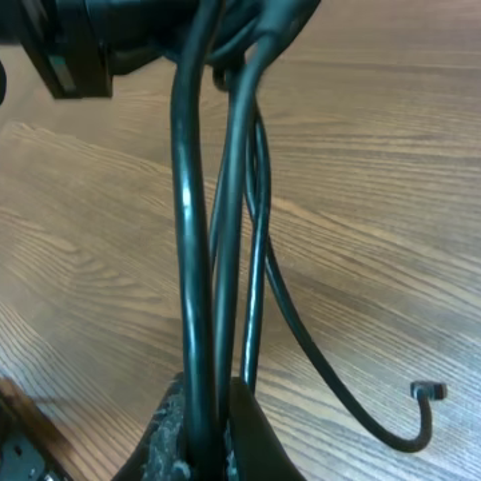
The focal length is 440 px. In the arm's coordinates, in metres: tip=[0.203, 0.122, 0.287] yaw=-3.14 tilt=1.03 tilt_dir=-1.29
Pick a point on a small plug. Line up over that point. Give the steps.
Small plug: at (426, 392)
Where the gripper would land: (384, 470)
Offset right in the picture ≈ 0.042 m
Offset up in the picture ≈ 0.054 m
Picture right, in the arm's axes = (cos(yaw), sin(yaw)) = (cos(-3.14), sin(-3.14)) = (-1.000, -0.002)
Picture up, in the arm's axes = (-sin(yaw), cos(yaw)) = (0.002, -1.000)
Move = offset right * picture right + offset up * picture up = 0.042 * (-1.000, -0.002) + 0.054 * (0.002, -1.000) = (-0.042, -0.054) m
Target = tip + move = (0.203, 0.122) + (-0.042, -0.054) = (0.161, 0.068) m
Length of the move = sqrt((-0.042)^2 + (-0.054)^2) = 0.068 m
Already lined up (within 0.02 m)? 0.068 >= 0.02, so no
